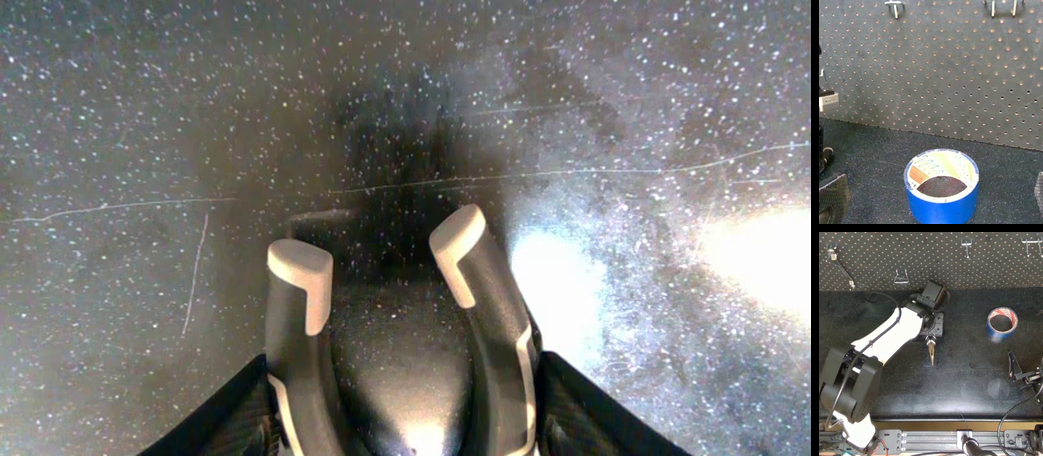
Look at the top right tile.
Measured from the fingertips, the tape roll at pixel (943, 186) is 21.4 centimetres away.
